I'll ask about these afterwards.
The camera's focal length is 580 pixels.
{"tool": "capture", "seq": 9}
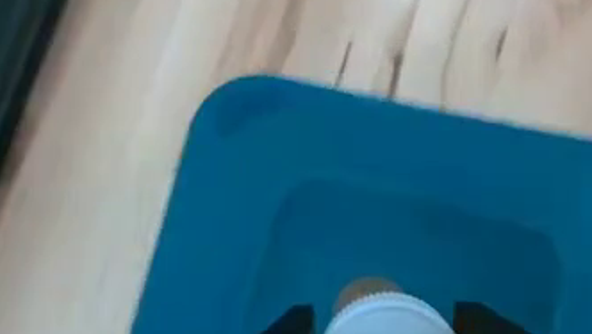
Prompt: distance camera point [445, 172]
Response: From the lens, point [445, 172] is about 18.6 centimeters away.

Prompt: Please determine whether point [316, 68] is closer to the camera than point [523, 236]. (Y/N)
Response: N.

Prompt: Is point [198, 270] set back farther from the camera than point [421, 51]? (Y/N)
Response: N.

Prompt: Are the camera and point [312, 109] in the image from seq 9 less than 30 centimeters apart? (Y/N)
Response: Y.

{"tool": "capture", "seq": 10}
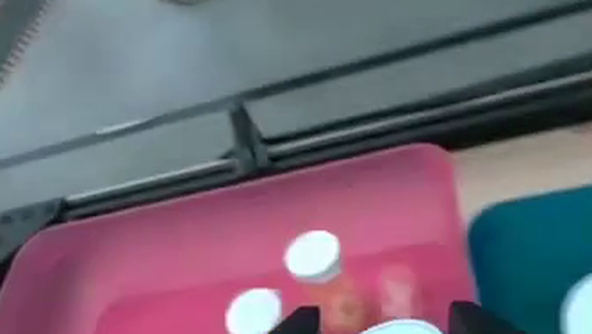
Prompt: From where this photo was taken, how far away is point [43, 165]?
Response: Along the camera's viewing axis, point [43, 165] is 231.3 centimeters out.

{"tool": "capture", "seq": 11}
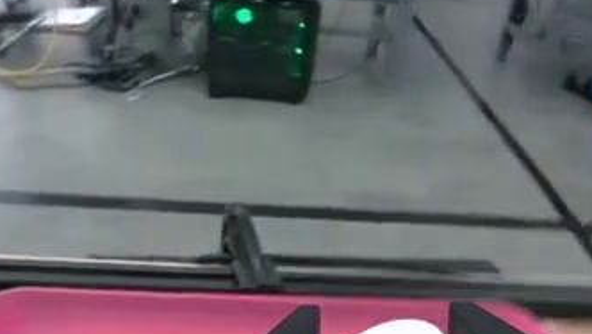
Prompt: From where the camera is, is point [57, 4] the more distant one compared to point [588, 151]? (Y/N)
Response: Y.

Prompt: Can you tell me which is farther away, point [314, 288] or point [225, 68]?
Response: Comparing point [225, 68] and point [314, 288], the more distant object is point [225, 68].

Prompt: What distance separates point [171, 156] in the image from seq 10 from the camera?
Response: The depth of point [171, 156] in the image from seq 10 is 204.0 centimeters.

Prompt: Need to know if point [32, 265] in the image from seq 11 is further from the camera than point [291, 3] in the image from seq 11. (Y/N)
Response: N.

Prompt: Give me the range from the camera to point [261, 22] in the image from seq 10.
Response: The distance from the camera to point [261, 22] in the image from seq 10 is 247.5 centimeters.

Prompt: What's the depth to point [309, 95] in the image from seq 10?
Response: Judging by eye, point [309, 95] in the image from seq 10 is 196.3 centimeters from the camera.

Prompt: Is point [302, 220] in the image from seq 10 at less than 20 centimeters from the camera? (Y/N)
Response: N.

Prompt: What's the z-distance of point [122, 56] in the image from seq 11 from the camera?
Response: Point [122, 56] in the image from seq 11 appears at a camera distance of 288.2 centimeters.

